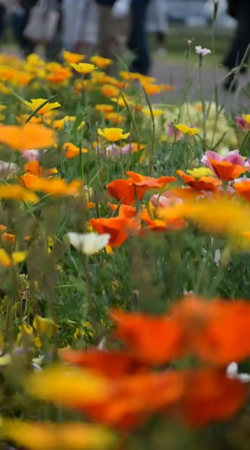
What's the range from the camera to the thin flower stem seen at (202, 99)?
A) 170.4 cm
B) 454.5 cm
C) 278.3 cm
A
What's the range from the camera to the orange poppy seen at (138, 399)?
A) 34.1 cm
B) 68.6 cm
C) 138.2 cm
B
What's the range from the camera to the pink poppy seen at (218, 157)?
A) 67.2 cm
B) 127.3 cm
B
